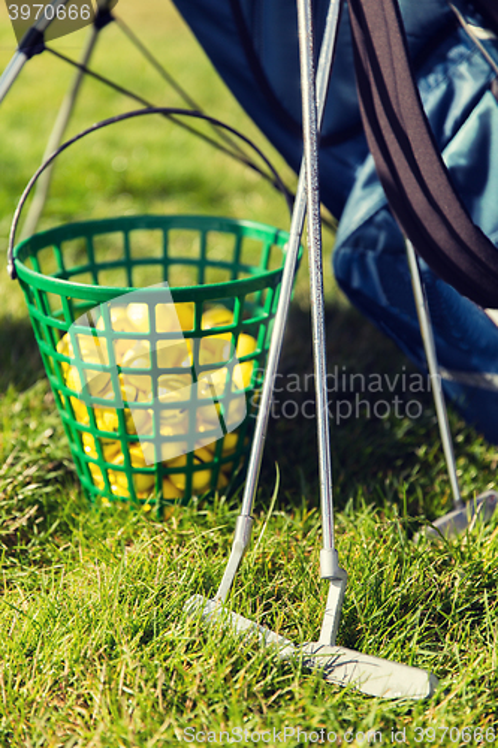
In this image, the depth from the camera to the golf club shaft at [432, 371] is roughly 0.843m.
